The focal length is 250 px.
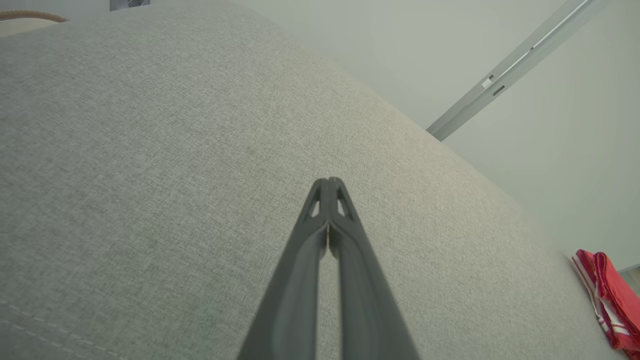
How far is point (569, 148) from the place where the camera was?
2.410 ft

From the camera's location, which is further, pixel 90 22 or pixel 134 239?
pixel 90 22

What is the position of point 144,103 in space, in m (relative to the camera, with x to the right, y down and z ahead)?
(-0.137, -0.054, 0.187)

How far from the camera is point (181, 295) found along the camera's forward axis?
0.458ft

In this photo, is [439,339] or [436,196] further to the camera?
[436,196]

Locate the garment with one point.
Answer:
[610, 305]

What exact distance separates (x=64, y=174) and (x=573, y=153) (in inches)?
44.79

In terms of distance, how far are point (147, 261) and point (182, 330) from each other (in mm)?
44

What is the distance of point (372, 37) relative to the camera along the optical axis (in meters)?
0.671

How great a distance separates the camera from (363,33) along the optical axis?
0.670 m

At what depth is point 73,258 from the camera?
125 millimetres

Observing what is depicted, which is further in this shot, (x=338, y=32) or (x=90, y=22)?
(x=338, y=32)

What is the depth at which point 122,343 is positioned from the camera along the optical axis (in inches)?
4.81

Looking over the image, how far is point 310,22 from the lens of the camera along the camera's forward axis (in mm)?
681

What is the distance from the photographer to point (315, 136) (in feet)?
0.862

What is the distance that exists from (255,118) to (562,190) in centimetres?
110.2

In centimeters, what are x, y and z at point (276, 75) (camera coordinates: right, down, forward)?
(-5.3, -11.9, 29.9)

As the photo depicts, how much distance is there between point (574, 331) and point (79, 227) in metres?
0.564
